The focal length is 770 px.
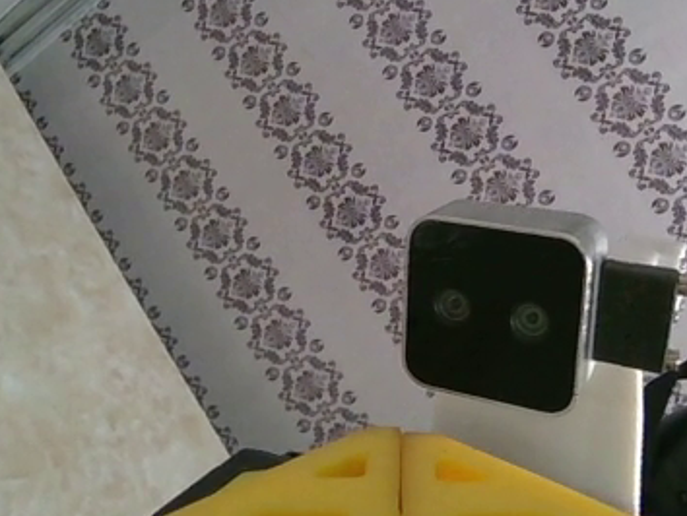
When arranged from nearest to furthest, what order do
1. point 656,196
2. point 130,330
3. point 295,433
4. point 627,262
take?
point 627,262 < point 656,196 < point 130,330 < point 295,433

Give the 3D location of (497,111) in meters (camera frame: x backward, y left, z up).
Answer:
(-0.687, -0.142, 0.135)

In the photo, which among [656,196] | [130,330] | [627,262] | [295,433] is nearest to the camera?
[627,262]

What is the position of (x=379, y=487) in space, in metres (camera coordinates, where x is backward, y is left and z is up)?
(-0.078, -0.004, -0.023)

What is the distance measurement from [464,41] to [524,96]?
7.6 centimetres

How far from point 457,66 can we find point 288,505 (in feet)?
2.16

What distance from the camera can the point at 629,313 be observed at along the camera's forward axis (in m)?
0.15

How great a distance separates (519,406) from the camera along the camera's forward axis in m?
0.17

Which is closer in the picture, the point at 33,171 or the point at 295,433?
the point at 33,171

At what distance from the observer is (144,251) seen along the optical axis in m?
0.81

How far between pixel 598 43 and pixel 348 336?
1.184 feet

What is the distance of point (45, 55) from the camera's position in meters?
0.82

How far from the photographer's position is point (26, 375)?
578 millimetres

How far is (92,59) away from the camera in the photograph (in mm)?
807

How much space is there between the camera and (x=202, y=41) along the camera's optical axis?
0.77m

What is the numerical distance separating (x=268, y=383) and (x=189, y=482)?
0.15m

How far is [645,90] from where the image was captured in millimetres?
645

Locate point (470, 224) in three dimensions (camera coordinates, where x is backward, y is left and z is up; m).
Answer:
(-0.164, -0.028, 0.007)

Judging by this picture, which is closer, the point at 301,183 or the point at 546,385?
the point at 546,385

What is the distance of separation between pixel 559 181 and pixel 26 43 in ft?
1.86

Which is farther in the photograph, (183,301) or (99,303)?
(183,301)

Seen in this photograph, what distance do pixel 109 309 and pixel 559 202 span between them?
415mm

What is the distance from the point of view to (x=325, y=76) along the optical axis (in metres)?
0.73
